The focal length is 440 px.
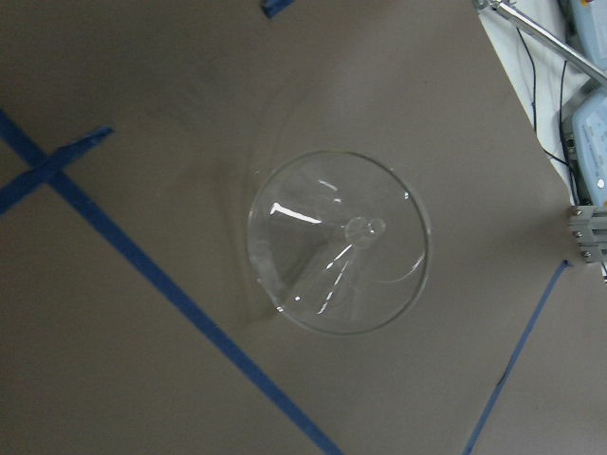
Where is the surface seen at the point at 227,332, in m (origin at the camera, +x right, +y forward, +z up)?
(-0.048, 0.274, -0.064)

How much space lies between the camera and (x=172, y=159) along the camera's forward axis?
0.258 meters

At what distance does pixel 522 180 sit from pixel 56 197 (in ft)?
1.418

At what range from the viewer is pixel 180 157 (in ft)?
0.857

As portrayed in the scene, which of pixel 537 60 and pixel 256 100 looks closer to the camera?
pixel 256 100

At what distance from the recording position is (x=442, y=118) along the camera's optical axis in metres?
0.398

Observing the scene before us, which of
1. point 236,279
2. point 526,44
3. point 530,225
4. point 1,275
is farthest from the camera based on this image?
point 526,44

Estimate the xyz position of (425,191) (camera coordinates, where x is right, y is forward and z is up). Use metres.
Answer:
(0.105, 0.382, 0.033)

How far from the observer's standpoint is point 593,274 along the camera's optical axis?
0.550m

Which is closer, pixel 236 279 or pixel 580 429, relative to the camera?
pixel 236 279

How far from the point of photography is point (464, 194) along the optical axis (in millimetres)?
413

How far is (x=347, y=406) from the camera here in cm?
32.6

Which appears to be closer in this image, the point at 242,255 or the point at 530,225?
the point at 242,255

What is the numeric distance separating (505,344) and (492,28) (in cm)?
44.0

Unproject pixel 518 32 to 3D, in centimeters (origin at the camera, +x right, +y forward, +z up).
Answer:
(31.9, 65.4, 29.4)

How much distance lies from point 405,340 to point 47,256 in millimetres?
266

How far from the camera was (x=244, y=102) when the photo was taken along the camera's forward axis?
286 millimetres

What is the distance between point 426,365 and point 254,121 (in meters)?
0.247

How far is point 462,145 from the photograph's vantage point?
0.413 meters

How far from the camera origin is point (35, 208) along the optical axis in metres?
0.219

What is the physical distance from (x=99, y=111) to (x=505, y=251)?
0.386 metres

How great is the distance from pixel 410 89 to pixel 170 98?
21.0cm

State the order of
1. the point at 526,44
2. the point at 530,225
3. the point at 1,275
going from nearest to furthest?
1. the point at 1,275
2. the point at 530,225
3. the point at 526,44
